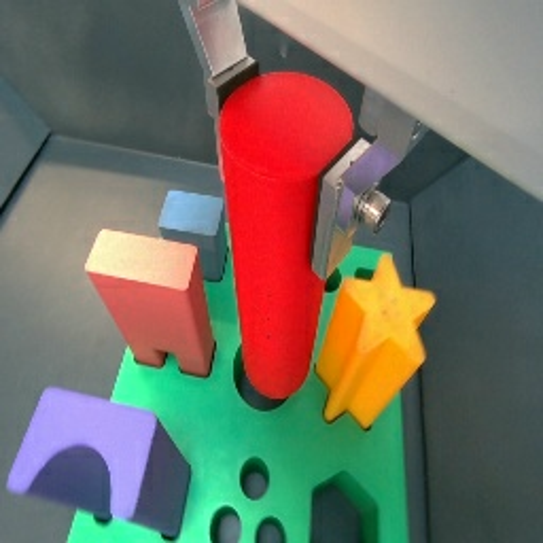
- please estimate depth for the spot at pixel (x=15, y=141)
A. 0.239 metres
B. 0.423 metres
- B
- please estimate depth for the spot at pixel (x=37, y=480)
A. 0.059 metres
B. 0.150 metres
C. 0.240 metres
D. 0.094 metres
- B
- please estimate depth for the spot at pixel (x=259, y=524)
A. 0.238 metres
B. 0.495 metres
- A
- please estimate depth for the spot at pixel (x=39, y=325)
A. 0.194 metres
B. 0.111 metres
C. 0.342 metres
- C
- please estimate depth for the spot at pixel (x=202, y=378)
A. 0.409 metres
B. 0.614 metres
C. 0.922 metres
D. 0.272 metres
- D
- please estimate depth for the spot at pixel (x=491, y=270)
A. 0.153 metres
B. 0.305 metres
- B
